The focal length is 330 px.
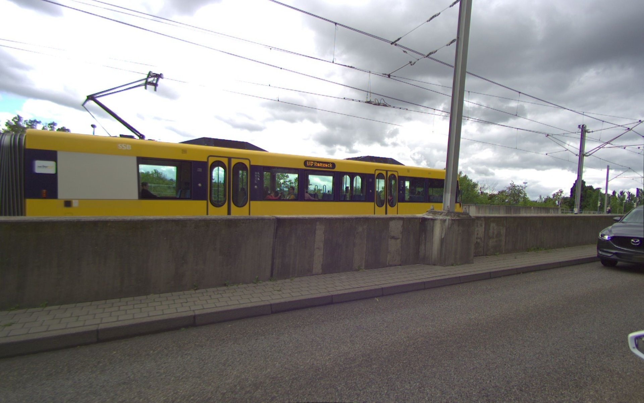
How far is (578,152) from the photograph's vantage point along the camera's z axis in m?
24.8

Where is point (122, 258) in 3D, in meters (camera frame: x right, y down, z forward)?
(-2.79, 0.73, 4.57)

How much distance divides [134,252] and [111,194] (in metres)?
5.84

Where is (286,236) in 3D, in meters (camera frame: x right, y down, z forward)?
(-0.67, 0.55, 5.79)

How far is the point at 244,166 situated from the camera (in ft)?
45.6

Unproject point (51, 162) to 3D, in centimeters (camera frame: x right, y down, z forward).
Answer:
(-720, -106, 873)

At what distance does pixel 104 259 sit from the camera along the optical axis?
4429 mm

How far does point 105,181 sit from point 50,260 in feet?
19.3

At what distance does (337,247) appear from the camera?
6379mm

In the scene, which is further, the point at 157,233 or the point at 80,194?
the point at 80,194

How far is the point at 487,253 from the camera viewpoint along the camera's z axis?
8706mm

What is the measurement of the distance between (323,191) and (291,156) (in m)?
3.58

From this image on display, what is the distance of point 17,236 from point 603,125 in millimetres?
31639

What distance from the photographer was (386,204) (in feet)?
49.9

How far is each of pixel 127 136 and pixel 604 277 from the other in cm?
1234

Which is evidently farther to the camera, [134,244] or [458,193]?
[458,193]

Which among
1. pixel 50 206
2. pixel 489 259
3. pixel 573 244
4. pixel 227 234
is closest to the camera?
pixel 227 234

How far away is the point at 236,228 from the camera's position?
5351 millimetres

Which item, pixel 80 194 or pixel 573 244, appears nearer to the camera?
pixel 80 194

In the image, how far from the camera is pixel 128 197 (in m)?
9.51

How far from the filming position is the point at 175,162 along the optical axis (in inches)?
489

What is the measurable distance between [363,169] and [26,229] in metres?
11.8

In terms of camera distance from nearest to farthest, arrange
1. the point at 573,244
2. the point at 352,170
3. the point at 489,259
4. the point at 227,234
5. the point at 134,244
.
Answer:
the point at 134,244, the point at 227,234, the point at 489,259, the point at 573,244, the point at 352,170
